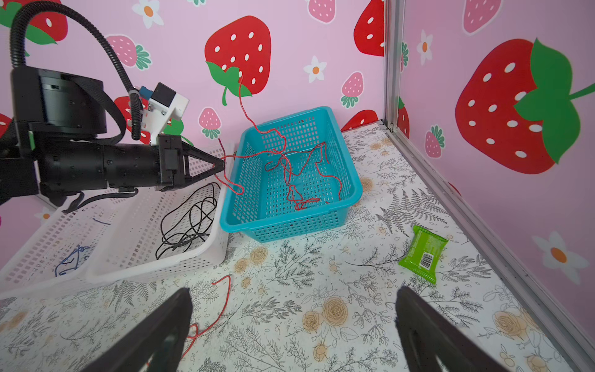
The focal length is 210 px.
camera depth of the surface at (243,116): 0.65 m
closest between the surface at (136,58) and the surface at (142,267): The surface at (142,267)
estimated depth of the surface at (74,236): 0.60 m
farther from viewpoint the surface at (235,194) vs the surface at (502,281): The surface at (235,194)
